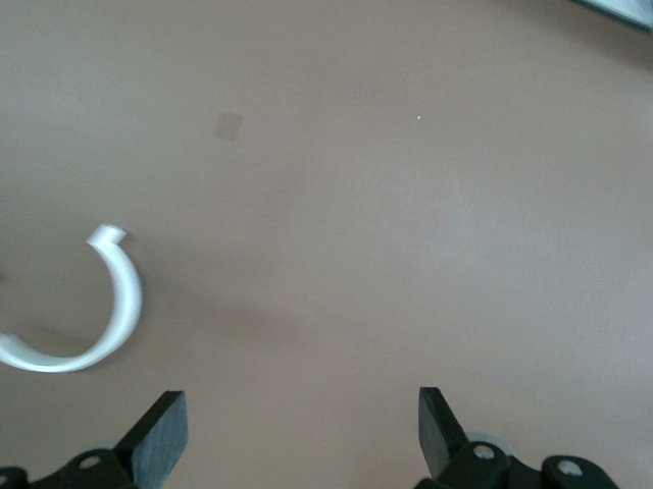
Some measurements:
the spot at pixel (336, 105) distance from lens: 44.3 centimetres
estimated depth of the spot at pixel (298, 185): 44.5 centimetres
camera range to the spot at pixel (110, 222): 43.5 centimetres
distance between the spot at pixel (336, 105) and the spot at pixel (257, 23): 12.3 centimetres
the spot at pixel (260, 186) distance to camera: 44.3 centimetres
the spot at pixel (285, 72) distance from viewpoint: 43.7 centimetres
